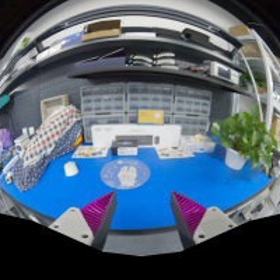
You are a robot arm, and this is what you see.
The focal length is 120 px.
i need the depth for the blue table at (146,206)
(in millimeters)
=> Close to 352 millimeters.
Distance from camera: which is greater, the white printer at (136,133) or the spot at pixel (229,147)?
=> The white printer at (136,133) lies farther out.
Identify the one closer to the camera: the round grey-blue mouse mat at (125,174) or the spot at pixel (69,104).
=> The round grey-blue mouse mat at (125,174) is the nearer one.
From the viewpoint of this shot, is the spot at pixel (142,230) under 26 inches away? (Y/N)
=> Y
